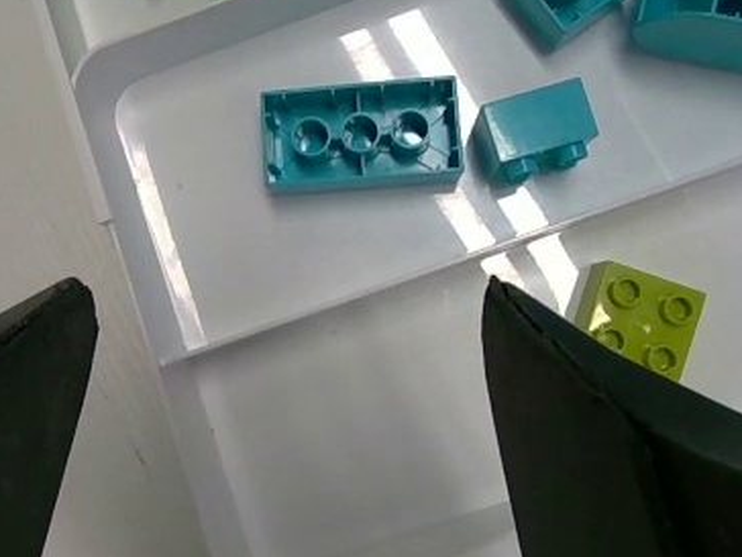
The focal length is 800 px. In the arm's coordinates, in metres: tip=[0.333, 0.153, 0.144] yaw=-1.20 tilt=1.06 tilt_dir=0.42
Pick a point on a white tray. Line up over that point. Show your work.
White tray: at (312, 321)
Going straight down, the gripper lands at: (332, 323)
Offset right in the picture ≈ -0.006 m
Offset up in the picture ≈ 0.000 m
Picture right, in the arm's axes = (cos(yaw), sin(yaw)) = (cos(-1.20), sin(-1.20)) = (0.362, -0.932)
Picture up, in the arm's axes = (-sin(yaw), cos(yaw)) = (0.932, 0.362)
Move = offset right × picture right + offset up × picture up = -0.006 × (0.362, -0.932) + 0.000 × (0.932, 0.362) = (-0.002, 0.006) m
New position = tip + move = (0.333, 0.153) + (-0.002, 0.006) = (0.331, 0.159) m
Distance to move = √((-0.002)² + 0.006²) = 0.006 m
Lined up to begin with (within 0.02 m)? 0.006 < 0.02, so yes
